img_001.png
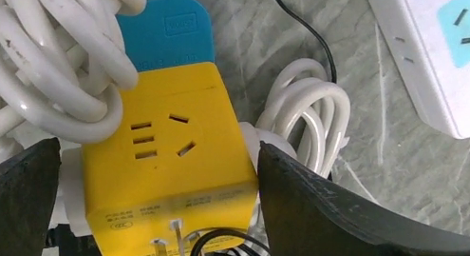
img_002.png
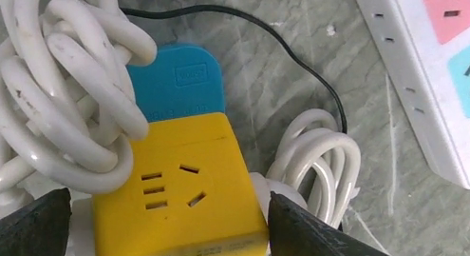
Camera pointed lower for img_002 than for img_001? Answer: no
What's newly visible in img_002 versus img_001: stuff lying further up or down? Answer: up
